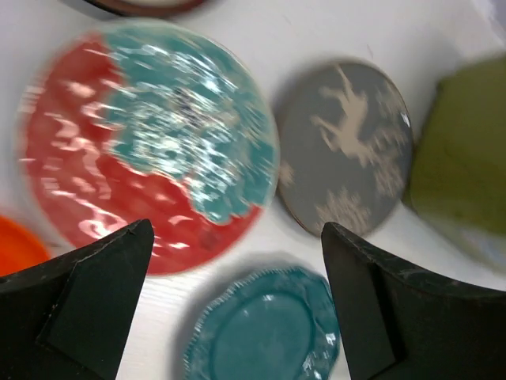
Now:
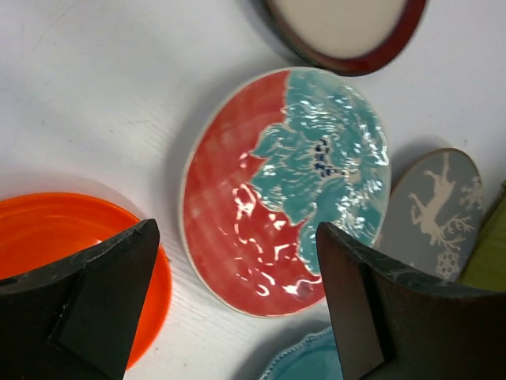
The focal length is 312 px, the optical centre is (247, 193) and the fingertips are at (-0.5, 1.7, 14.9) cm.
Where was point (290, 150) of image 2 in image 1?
[141, 109]
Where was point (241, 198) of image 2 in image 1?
[104, 169]
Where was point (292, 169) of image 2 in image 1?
[153, 127]
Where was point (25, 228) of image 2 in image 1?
out of view
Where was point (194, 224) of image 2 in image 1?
[54, 203]
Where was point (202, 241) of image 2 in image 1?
[72, 218]
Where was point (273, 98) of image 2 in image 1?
[94, 62]
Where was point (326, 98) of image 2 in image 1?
[160, 47]
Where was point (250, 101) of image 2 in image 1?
[67, 71]
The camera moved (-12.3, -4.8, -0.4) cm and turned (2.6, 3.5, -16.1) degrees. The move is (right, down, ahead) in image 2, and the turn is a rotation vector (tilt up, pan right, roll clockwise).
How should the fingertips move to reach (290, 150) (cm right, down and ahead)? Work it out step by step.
In image 1: (141, 109)
Lens distortion: small
Corrected for the turn = (141, 109) rotated by (-2.6, -3.5, 16.1) degrees = (147, 93)
Shift in x = 147 - 290 = -143 px
Pixels from centre = 147 - 247 = -100 px
Depth = (focal length * move right - pixels from centre * move ahead) / shift = (312 * (-12.3) - (-100) * (-0.4)) / (-143) = (-3837.6 - 40) / (-143) = -3877.6 / (-143) = 27.1 cm
Right of the camera = (x - centre x) * depth / focal length = (290 - 247) * 27.1 / 312 = 3.7 cm
Down from the camera = (y - centre y) * depth / focal length = (150 - 193) * 27.1 / 312 = -3.7 cm
From the fingertips = (right, down, depth) - fingertips = (3.7, -3.7, 27.1) - (-0.5, 1.7, 14.9) = (4.2, -5.4, 12.2) cm
Between the fingers? no
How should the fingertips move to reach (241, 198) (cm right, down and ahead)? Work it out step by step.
In image 1: (104, 169)
Lens distortion: small
Corrected for the turn = (104, 169) rotated by (-2.6, -3.5, 16.1) degrees = (92, 140)
Shift in x = 92 - 241 = -149 px
Pixels from centre = 92 - 247 = -155 px
Depth = (focal length * move right - pixels from centre * move ahead) / shift = (312 * (-12.3) - (-155) * (-0.4)) / (-149) = (-3837.6 - 62) / (-149) = -3899.6 / (-149) = 26.2 cm
Right of the camera = (x - centre x) * depth / focal length = (241 - 247) * 26.2 / 312 = -0.5 cm
Down from the camera = (y - centre y) * depth / focal length = (198 - 193) * 26.2 / 312 = 0.4 cm
From the fingertips = (right, down, depth) - fingertips = (-0.5, 0.4, 26.2) - (-0.5, 1.7, 14.9) = (0.0, -1.3, 11.3) cm
Between the fingers? no
